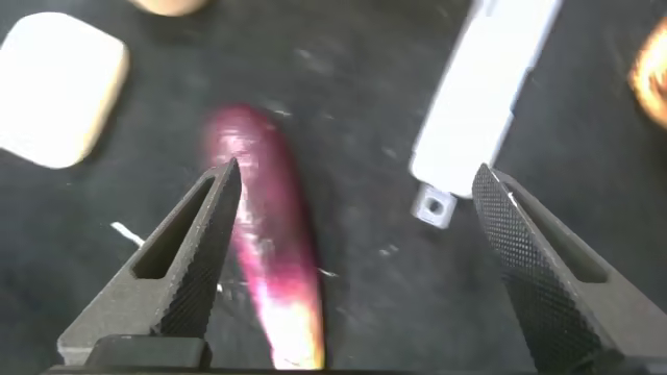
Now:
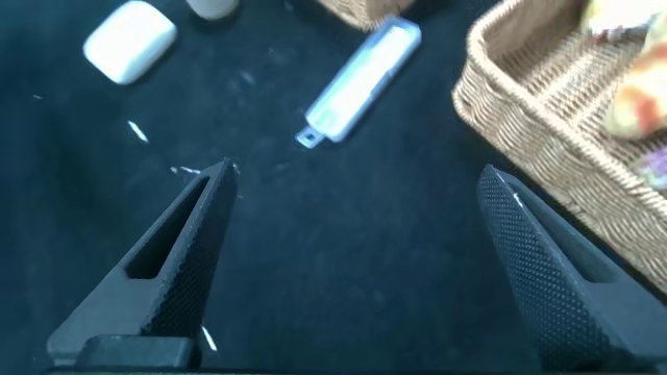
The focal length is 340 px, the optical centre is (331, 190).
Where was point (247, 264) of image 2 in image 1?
out of view
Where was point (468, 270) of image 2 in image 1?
out of view
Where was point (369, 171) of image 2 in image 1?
hidden
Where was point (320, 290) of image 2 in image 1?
out of view
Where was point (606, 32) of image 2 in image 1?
out of view
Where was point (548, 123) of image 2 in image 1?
out of view
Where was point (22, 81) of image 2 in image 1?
out of view
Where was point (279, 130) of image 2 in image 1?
[366, 193]
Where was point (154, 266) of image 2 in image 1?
on the gripper
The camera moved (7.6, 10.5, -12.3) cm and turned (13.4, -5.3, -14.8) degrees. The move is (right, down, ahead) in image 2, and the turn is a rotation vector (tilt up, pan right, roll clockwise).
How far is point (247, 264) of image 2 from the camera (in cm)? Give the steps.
Match in image 1: out of view, so can't triangulate
Depth by eye ≈ 27.3 cm
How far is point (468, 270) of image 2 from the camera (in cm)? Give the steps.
Match in image 1: out of view, so can't triangulate
Depth by eye ≈ 24.1 cm
